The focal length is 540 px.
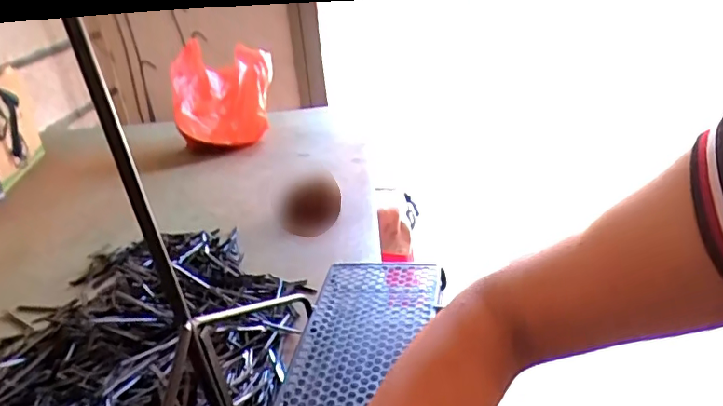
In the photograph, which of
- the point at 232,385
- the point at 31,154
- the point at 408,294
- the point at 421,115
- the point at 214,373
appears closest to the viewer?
the point at 214,373

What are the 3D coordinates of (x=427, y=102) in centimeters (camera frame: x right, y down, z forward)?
(9.9, -15.0, 81.7)

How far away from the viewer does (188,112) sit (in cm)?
119.3

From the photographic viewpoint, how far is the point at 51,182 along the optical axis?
1.20 meters

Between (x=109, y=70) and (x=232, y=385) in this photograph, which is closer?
(x=232, y=385)

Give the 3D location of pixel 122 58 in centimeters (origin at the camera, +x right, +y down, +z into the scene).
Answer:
(-72.6, -44.0, 165.5)

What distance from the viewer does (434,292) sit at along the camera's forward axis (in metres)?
0.68

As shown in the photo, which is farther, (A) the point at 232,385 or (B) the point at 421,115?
(B) the point at 421,115

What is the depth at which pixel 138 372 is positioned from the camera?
575 mm

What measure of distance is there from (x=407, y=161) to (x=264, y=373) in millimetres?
576

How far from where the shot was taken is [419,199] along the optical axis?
1.25m

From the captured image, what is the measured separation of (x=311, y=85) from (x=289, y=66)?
0.13 metres

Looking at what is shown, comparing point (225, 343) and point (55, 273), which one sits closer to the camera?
point (225, 343)

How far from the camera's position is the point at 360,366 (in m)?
0.66

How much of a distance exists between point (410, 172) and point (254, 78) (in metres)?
0.42

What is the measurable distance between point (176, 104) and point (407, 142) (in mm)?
553

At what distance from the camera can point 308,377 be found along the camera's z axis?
63.8cm

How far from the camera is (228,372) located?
631 millimetres

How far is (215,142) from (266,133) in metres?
0.12

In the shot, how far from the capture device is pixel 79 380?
549 millimetres

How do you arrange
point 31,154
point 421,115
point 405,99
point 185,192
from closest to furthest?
point 405,99 < point 421,115 < point 185,192 < point 31,154

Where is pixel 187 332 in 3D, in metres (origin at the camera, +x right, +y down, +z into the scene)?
(-0.119, 0.089, 0.372)

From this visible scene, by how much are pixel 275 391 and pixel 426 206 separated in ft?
2.26
